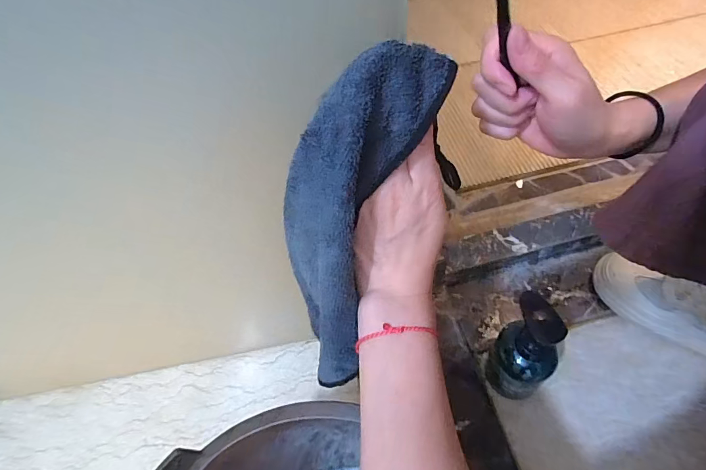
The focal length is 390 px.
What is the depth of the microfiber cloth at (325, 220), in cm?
24.4
